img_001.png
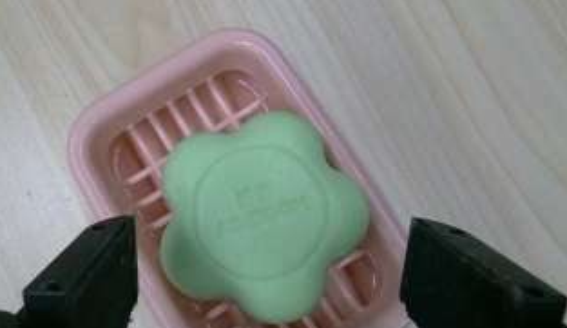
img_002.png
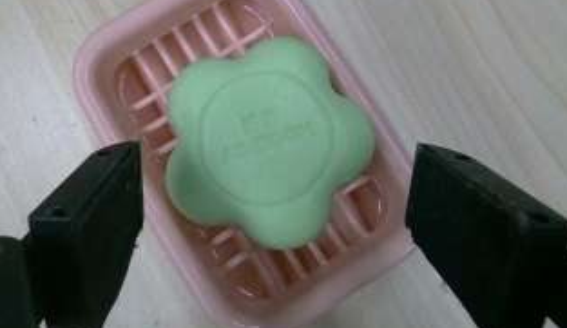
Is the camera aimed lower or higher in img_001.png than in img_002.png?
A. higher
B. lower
A
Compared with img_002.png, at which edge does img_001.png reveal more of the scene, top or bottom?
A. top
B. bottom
A
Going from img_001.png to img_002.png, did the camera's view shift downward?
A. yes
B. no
A
